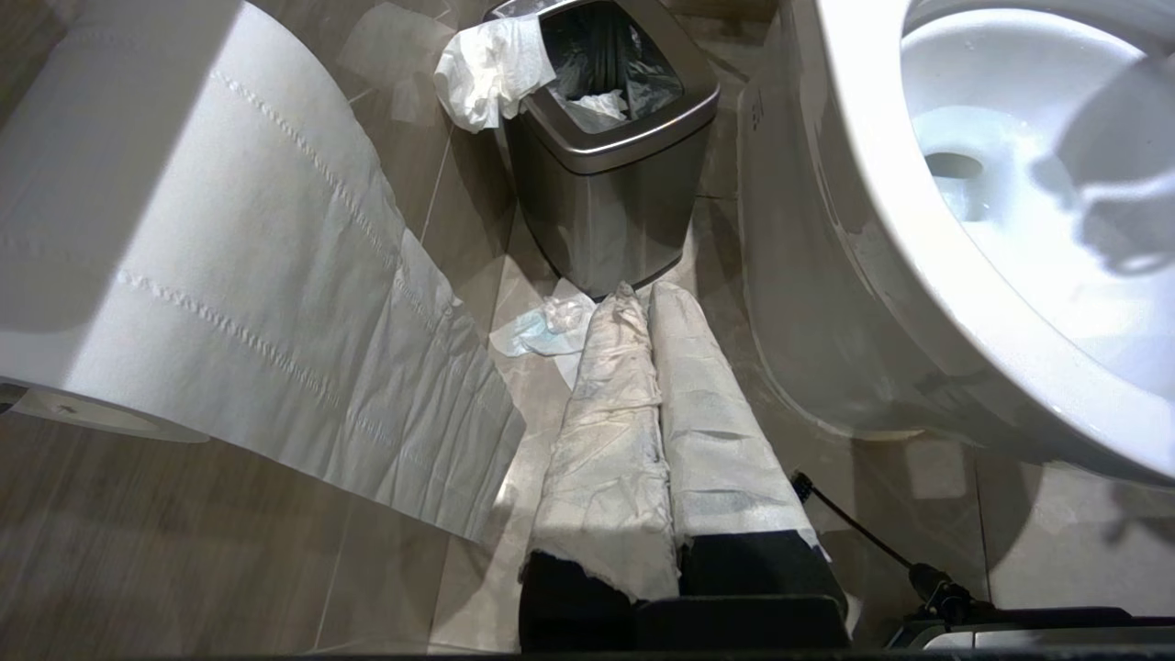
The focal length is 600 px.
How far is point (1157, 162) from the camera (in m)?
0.483
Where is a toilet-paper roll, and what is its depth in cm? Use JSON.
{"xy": [230, 304], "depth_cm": 14.0}
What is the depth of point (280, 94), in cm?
15.0
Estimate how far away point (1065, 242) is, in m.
0.513
